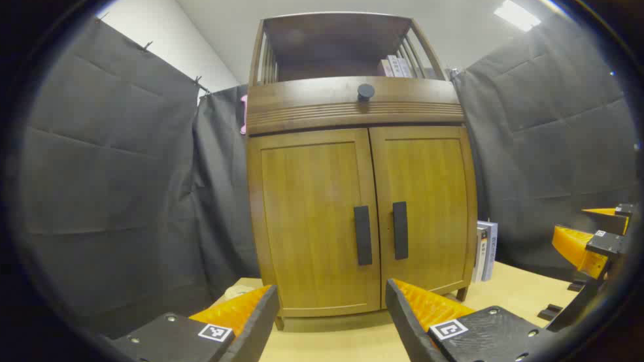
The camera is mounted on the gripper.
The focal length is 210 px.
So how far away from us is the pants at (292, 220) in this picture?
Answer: I'd need a view that shows the pants, and this one doesn't.
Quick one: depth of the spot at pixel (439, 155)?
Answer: Approx. 347 mm
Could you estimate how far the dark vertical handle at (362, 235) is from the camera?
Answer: Approx. 334 mm
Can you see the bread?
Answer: No
